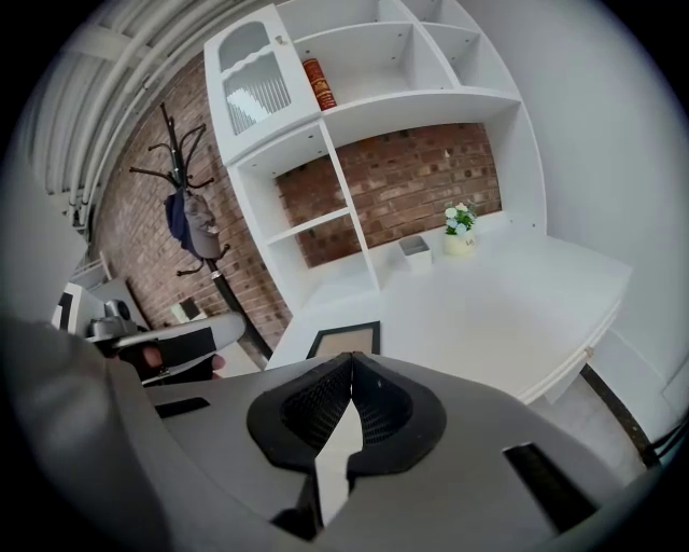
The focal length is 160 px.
Q1. distance from camera to the surface at <342, 275>?
Options: 133.4 centimeters | 17.4 centimeters | 34.2 centimeters | 67.6 centimeters
A1. 67.6 centimeters

Q2. Can you tell me whether the surface at <218, 264> or the surface at <250, 184> is closer to the camera?
Options: the surface at <250, 184> | the surface at <218, 264>
A2. the surface at <250, 184>

Q3. Which one's nearer, the surface at <463, 175> or the surface at <223, 261>?
Options: the surface at <223, 261> | the surface at <463, 175>
A3. the surface at <463, 175>

Q4. What's the depth to the surface at <340, 217>?
Options: 131.0 centimeters | 18.9 centimeters | 68.8 centimeters | 36.1 centimeters
A4. 68.8 centimeters

Q5. Report the point-to-point distance between the surface at <262, 316> and the surface at <340, 217>.
Options: 38.7 centimeters | 73.9 centimeters
A5. 73.9 centimeters

Q6. Can you measure the surface at <342, 275> to the surface at <223, 261>?
Options: 39.6 centimeters | 69.5 centimeters
A6. 69.5 centimeters

Q7. distance the surface at <218, 264> and the surface at <250, 184>
Options: 63.4 centimeters | 102.9 centimeters | 166.9 centimeters
A7. 63.4 centimeters

